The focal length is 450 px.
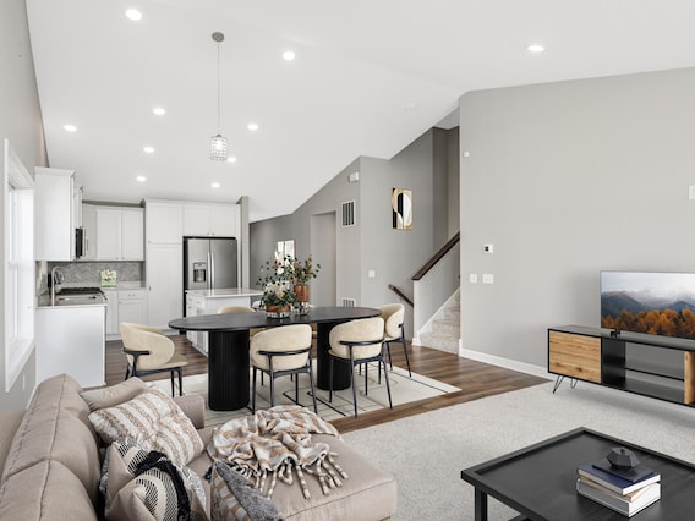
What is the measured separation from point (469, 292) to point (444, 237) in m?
2.55

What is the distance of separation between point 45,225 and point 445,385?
4.44 m

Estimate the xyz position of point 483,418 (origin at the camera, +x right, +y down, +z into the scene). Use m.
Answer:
(1.15, 1.33, 3.72)

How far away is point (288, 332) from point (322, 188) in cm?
514

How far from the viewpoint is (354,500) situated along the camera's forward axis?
5.76ft

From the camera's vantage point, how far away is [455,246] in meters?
7.38

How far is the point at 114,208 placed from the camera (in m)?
7.95

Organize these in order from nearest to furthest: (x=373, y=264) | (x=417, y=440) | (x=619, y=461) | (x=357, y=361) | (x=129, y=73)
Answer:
(x=619, y=461)
(x=417, y=440)
(x=357, y=361)
(x=129, y=73)
(x=373, y=264)

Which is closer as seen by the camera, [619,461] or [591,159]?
[619,461]

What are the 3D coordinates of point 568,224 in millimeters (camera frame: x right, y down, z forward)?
(2405, -393, 4779)

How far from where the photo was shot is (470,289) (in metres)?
5.81

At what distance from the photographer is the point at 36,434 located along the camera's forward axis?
56.7 inches

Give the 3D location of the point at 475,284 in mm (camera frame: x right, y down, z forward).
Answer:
(1666, 310, 5756)

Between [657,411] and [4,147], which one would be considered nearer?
[4,147]

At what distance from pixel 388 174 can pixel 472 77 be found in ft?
9.19

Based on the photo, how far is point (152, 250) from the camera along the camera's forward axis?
7.92 metres

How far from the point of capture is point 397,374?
5182 mm

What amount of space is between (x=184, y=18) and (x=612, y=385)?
507 cm

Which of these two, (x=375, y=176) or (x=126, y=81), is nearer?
(x=126, y=81)

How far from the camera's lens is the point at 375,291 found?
7.48 metres

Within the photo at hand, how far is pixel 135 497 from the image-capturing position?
111 cm

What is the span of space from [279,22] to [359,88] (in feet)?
5.69

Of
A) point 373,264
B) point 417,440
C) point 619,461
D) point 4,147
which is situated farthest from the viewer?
point 373,264
